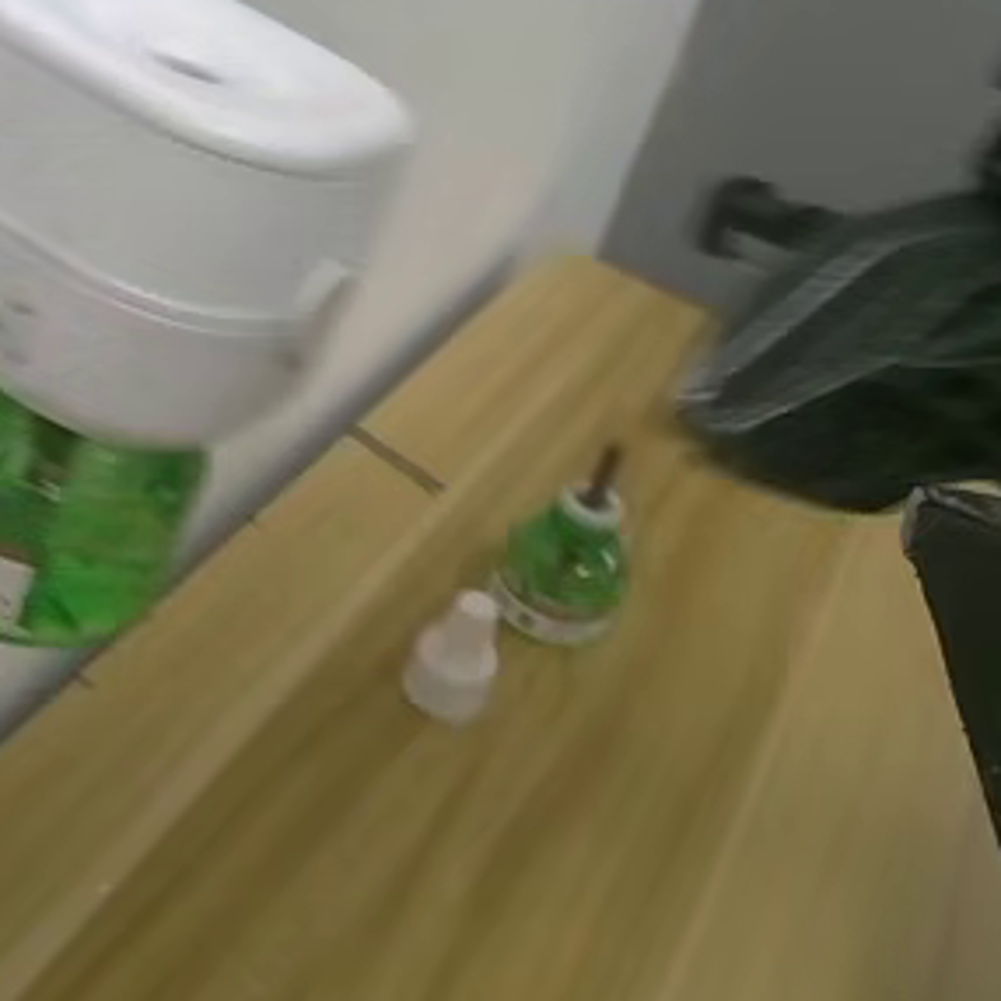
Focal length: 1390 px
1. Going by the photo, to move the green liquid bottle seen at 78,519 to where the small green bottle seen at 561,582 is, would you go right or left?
right
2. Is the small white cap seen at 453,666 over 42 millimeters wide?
No
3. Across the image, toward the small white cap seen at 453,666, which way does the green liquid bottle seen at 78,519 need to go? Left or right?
right
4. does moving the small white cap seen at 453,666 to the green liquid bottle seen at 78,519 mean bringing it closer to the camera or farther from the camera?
closer
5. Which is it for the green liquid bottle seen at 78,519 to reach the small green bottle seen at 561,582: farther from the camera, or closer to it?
farther
